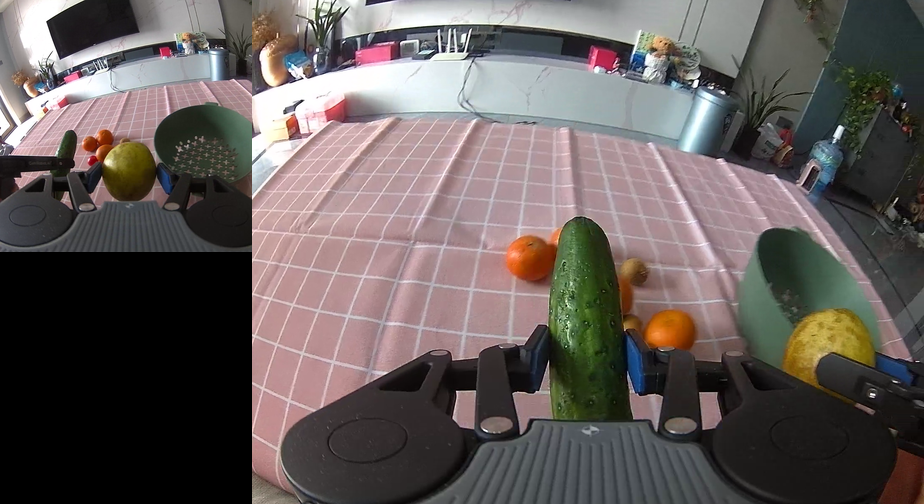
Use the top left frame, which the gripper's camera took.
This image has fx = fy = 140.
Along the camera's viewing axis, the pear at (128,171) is 4.4 inches out.
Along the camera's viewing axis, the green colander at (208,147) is 11.4 inches out.
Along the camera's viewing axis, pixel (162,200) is 8.9 inches out.
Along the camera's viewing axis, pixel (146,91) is 24.8 inches out.
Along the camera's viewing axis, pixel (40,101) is 84.6 inches out.
